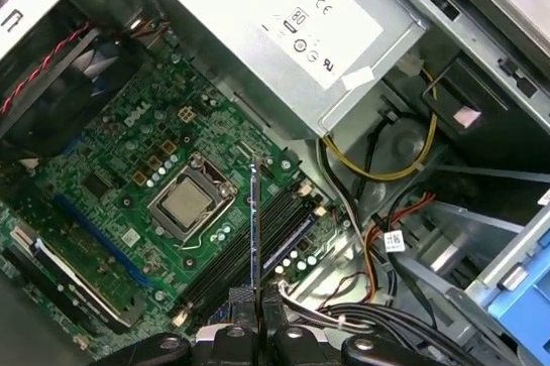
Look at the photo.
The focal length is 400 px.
Give me the direct distance from the green motherboard at pixel 131,220 to the processor socket at pixel 199,194. Reply in plain English. -> Going straight from the green motherboard at pixel 131,220 to the processor socket at pixel 199,194 covers 6.4 centimetres.
Would you mind estimating how wide the processor socket is? Reply in plain English. -> The span of the processor socket from edge to edge is 6.7 centimetres.
